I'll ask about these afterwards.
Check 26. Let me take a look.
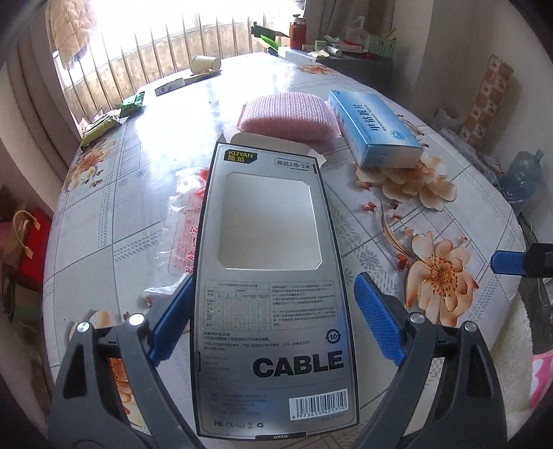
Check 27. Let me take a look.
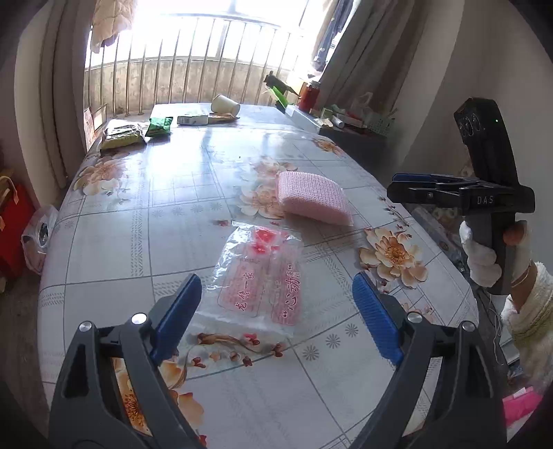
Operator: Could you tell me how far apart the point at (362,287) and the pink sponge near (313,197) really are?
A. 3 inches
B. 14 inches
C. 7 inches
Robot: C. 7 inches
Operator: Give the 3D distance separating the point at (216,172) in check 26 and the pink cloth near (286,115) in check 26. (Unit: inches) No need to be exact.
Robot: 4 inches.
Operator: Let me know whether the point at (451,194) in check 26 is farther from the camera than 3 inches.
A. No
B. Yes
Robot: B. Yes
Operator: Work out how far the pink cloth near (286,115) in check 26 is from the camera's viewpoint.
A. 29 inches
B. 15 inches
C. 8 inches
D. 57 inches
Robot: C. 8 inches
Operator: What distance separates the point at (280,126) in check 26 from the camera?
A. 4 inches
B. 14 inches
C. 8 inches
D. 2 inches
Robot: C. 8 inches
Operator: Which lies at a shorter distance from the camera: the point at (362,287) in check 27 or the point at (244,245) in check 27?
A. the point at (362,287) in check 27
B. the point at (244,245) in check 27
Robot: A. the point at (362,287) in check 27
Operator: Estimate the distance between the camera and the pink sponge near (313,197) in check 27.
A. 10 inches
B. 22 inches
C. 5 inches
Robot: A. 10 inches
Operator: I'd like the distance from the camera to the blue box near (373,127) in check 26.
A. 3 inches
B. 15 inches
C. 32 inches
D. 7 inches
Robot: D. 7 inches
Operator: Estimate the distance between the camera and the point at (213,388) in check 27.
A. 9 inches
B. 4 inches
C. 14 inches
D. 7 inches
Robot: B. 4 inches
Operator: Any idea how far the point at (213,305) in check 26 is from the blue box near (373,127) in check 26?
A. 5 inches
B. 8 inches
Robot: B. 8 inches
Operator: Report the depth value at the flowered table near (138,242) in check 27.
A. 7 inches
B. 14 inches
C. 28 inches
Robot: A. 7 inches
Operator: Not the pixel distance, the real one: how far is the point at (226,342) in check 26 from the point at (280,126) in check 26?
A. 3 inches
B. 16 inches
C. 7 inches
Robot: C. 7 inches
